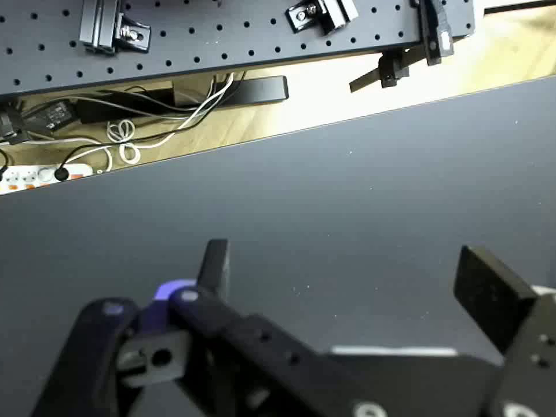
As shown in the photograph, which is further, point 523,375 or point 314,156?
point 314,156

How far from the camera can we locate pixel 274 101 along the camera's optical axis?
4.879 ft

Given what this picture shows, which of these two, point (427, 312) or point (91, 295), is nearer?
point (91, 295)

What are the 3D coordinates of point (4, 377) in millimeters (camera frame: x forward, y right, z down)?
(508, -334, 207)

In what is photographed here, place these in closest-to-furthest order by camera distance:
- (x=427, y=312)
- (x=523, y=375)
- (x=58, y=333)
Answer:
(x=523, y=375), (x=58, y=333), (x=427, y=312)

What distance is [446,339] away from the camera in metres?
0.65

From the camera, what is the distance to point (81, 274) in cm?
51.7

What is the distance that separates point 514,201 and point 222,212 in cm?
43.9

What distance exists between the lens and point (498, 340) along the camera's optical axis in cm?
13.6

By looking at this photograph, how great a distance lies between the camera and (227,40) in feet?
1.70

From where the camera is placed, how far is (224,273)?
0.451 ft

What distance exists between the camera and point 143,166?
1.719 feet

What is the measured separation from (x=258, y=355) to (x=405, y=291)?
0.57 m

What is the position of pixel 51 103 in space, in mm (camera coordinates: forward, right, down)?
(1217, -659, -304)

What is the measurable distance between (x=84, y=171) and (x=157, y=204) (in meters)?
0.91

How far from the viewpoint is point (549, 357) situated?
88 millimetres

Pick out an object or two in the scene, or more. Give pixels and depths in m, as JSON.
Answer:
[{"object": "perforated black bench", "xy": [182, 35], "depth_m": 0.504}]

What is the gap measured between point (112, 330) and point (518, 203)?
686 mm
